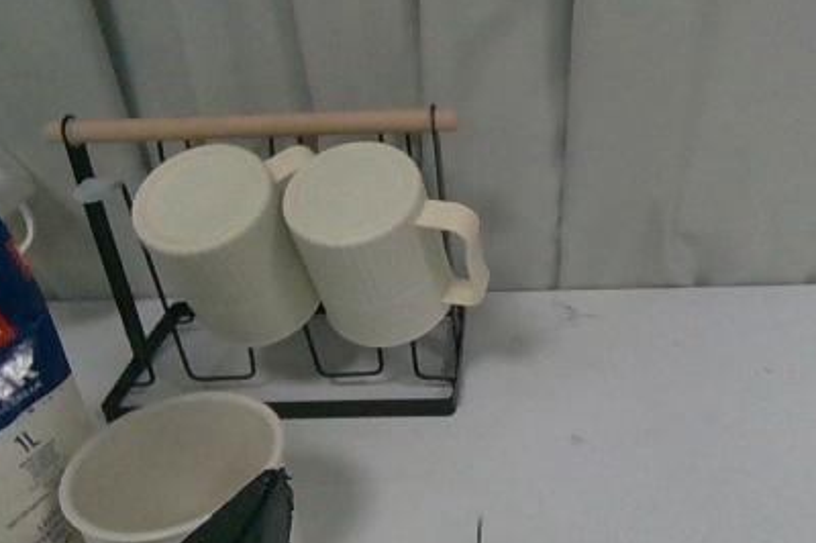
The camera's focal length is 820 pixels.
[request] Which way is the small white cup at (158, 470), left or right of the gripper jaws?
[reply] Left.
[request] Robot, how far forward along the approach axis is the small white cup at (158, 470) from your fingertips? Roughly is fine.
[reply] 23 centimetres.
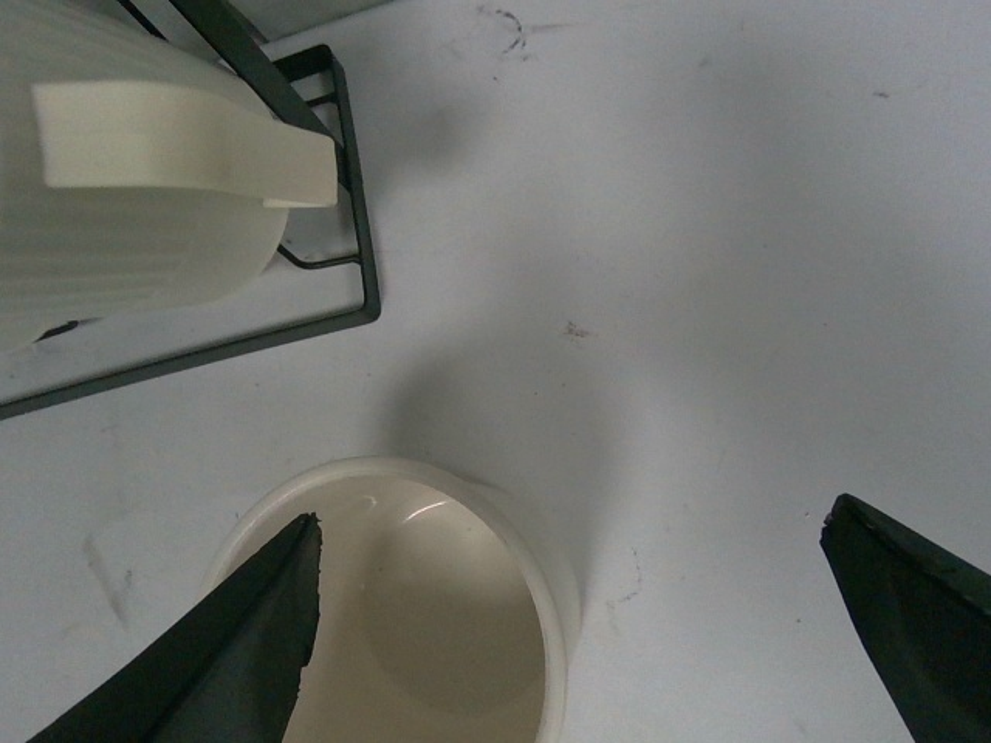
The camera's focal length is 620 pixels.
[request] Which way is the small white cup, left or right of the gripper jaws?
[reply] Left.
[request] Robot, how far forward along the approach axis is the small white cup from your fingertips? Roughly is fine.
[reply] 8 centimetres.
